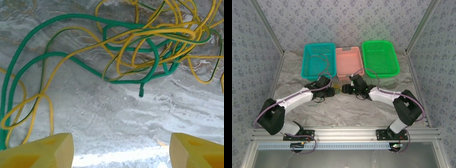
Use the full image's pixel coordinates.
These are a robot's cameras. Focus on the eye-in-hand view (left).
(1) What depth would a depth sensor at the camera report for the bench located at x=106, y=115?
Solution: ~16.2 cm
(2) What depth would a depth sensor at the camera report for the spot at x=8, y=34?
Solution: ~13.9 cm
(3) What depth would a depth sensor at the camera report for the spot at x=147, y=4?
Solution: ~15.9 cm
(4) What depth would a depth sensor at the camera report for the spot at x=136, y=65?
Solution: ~16.2 cm
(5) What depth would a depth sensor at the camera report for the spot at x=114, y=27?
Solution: ~15.5 cm
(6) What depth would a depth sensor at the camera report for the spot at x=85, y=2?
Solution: ~14.8 cm
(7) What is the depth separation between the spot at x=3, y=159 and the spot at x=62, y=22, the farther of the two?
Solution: ~7.7 cm
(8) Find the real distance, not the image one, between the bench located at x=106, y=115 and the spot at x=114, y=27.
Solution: ~7.3 cm
